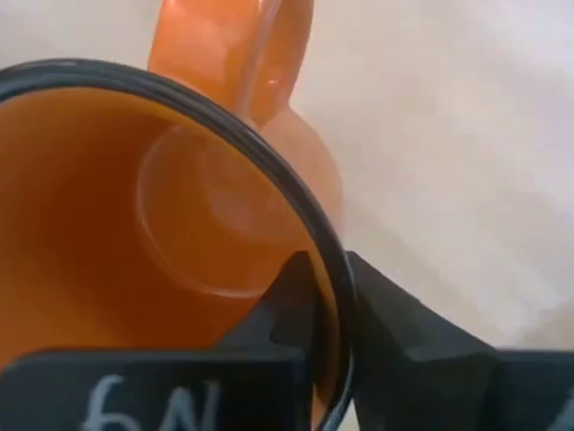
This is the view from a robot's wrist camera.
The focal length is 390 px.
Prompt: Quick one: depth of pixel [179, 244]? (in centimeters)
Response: 16.6 cm

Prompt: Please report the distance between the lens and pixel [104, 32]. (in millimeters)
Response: 320 mm

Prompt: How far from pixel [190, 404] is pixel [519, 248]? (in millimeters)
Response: 322 mm

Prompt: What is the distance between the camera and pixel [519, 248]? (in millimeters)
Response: 297 mm

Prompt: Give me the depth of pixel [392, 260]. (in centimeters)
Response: 31.6 cm

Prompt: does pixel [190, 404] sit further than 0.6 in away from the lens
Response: yes

